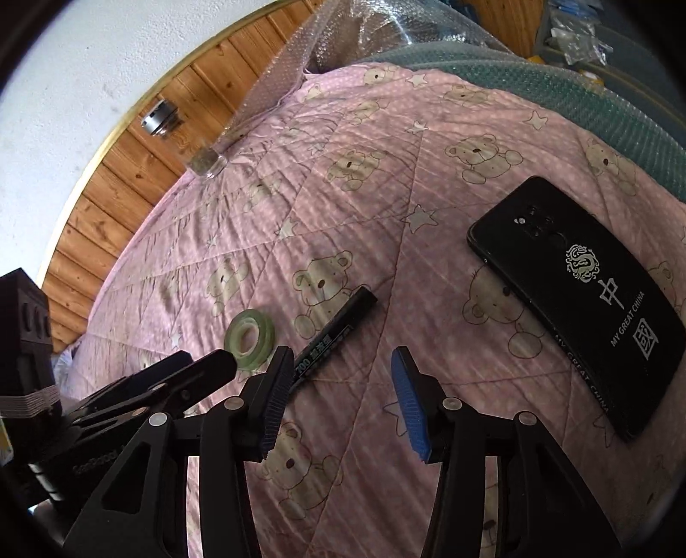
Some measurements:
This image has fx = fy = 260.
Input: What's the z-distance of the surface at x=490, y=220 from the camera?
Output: It's about 14.8 centimetres away.
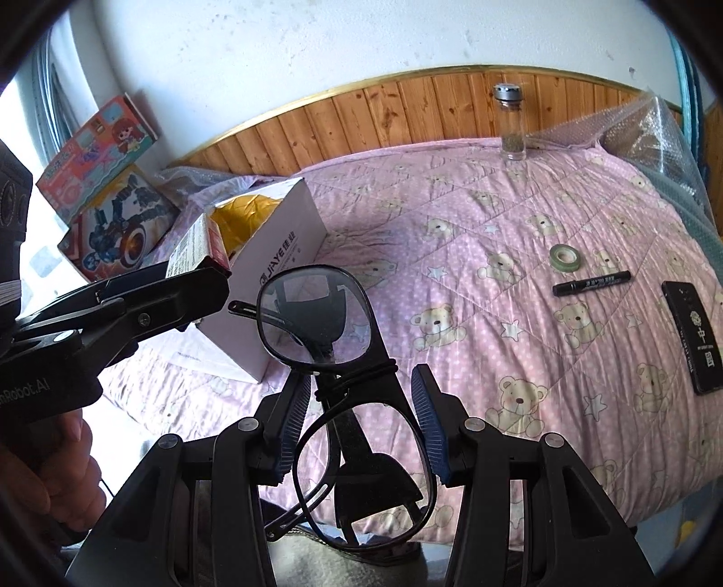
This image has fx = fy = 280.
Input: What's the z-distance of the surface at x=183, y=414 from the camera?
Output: It's about 31.6 centimetres away.
